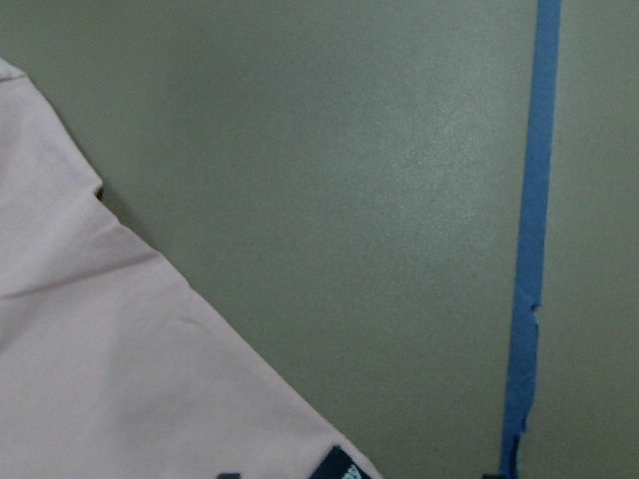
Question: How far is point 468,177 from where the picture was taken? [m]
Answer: Depth: 0.184 metres.

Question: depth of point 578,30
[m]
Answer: 0.201 metres, roughly.

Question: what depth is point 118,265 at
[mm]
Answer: 174 millimetres from the camera.

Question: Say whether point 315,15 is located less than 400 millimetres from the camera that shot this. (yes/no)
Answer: yes

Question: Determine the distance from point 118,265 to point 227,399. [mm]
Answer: 65 millimetres

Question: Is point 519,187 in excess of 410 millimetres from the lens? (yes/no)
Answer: no

